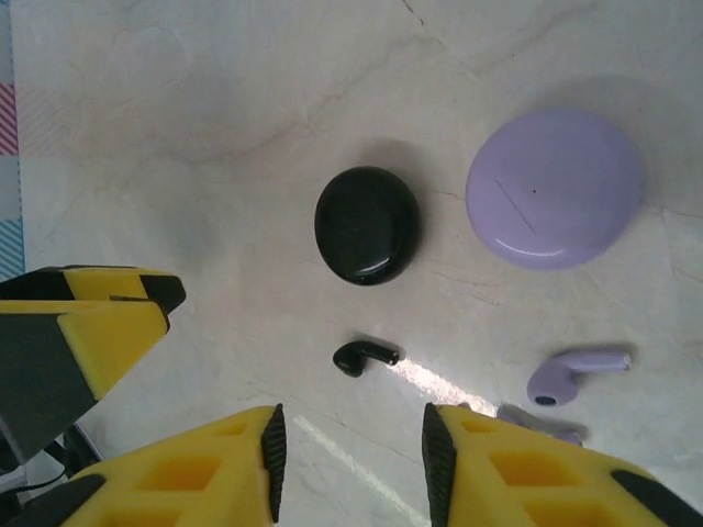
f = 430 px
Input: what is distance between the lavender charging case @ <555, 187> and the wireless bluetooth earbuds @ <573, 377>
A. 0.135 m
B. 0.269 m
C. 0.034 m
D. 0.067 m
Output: D.
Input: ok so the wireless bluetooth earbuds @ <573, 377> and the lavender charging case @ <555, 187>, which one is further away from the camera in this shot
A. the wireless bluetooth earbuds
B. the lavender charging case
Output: A.
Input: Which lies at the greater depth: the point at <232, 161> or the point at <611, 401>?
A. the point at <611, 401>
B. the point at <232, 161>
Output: B.
